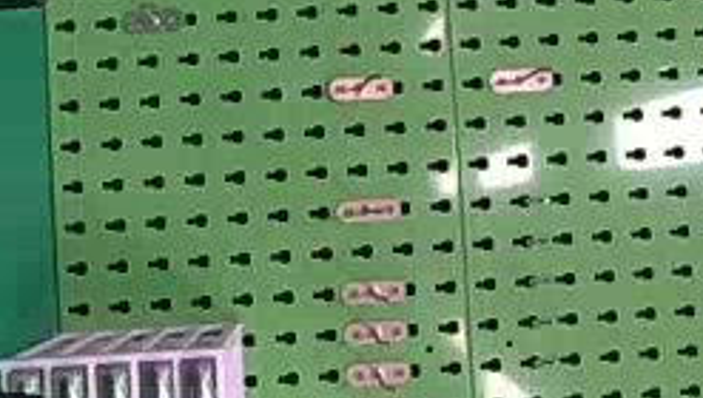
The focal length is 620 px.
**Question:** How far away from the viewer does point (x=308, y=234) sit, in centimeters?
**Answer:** 74.8

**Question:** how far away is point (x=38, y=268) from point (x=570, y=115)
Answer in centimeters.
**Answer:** 65.9

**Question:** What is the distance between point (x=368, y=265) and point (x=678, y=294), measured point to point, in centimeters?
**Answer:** 38.8

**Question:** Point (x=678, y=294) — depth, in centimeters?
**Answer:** 77.9

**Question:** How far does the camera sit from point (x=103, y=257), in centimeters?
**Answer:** 72.9

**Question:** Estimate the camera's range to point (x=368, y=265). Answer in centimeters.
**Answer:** 75.2

